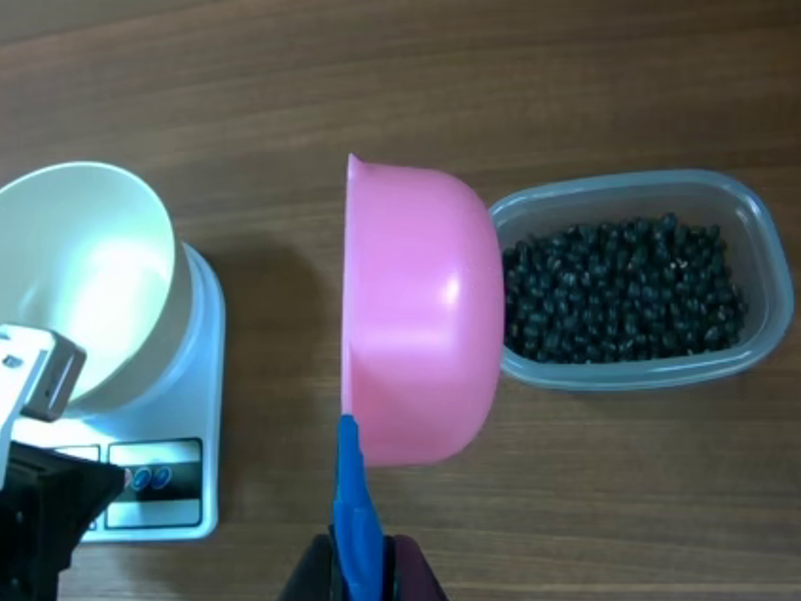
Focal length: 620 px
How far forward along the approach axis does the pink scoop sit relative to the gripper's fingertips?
0.033 meters
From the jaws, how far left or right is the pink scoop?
Right by 0.011 meters
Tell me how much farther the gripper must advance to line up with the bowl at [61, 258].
0.342 meters
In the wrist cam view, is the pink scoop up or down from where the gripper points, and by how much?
Up by 0.031 meters
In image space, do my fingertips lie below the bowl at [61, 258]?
Yes
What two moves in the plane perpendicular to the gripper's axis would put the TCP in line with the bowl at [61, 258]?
Left by 0.216 meters, down by 0.055 meters
